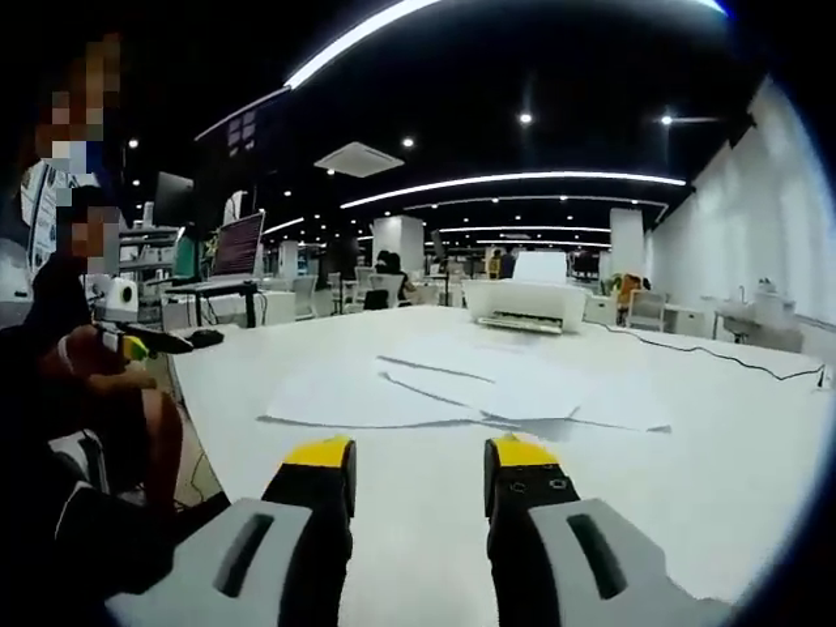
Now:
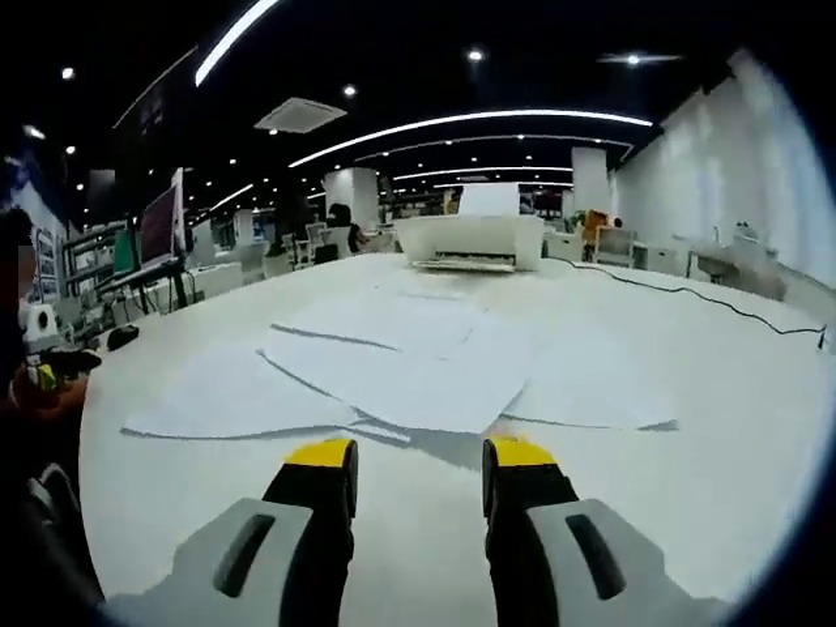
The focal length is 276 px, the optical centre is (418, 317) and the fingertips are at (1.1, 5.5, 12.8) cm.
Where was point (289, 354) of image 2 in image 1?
[411, 378]
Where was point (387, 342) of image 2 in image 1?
[483, 376]
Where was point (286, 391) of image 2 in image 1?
[424, 401]
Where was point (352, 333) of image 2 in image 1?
[453, 368]
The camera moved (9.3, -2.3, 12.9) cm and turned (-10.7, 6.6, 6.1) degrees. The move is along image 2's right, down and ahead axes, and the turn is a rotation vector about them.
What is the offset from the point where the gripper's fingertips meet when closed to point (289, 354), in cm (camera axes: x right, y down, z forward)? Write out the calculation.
Same point in image 1: (411, 378)
Lens distortion: too large to triangulate
Depth ≈ 28.9 cm
Right of the camera ≈ -14.8 cm
Down from the camera ≈ 4.3 cm
Offset = (right, down, depth) - fingertips = (-14.8, 4.3, 28.9) - (1.1, 5.5, 12.8) = (-15.9, -1.2, 16.1) cm
Would closing now pinch that exact spot? no
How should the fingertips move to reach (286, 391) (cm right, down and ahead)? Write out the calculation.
Same point in image 1: (424, 401)
Lens distortion: too large to triangulate
Depth ≈ 22.2 cm
Right of the camera ≈ -11.9 cm
Down from the camera ≈ 6.7 cm
Offset = (right, down, depth) - fingertips = (-11.9, 6.7, 22.2) - (1.1, 5.5, 12.8) = (-13.0, 1.2, 9.4) cm
Would closing now pinch that exact spot? no
